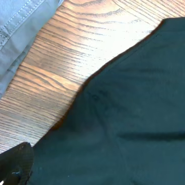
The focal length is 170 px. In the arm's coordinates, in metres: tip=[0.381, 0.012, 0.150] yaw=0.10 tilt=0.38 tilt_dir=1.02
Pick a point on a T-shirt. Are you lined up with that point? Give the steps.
T-shirt: pixel (179, 87)
Where the gripper would land: (87, 99)
Error right in the image ≈ 0.152 m
Error up in the image ≈ 0.015 m
Image right, in the arm's axes = (cos(yaw), sin(yaw)) = (cos(0.10), sin(0.10)) = (0.995, 0.100)
Image up, in the arm's axes = (-sin(yaw), cos(yaw)) = (-0.100, 0.995)
Move = error right × image right + error up × image up = 0.152 × (0.995, 0.100) + 0.015 × (-0.100, 0.995) = (0.150, 0.030) m
Target = tip + move = (0.381, 0.012) + (0.150, 0.030) = (0.531, 0.042) m
Distance to move = √(0.150² + 0.030²) = 0.153 m
Lined up (within 0.02 m)? 0.153 ≥ 0.02, so no
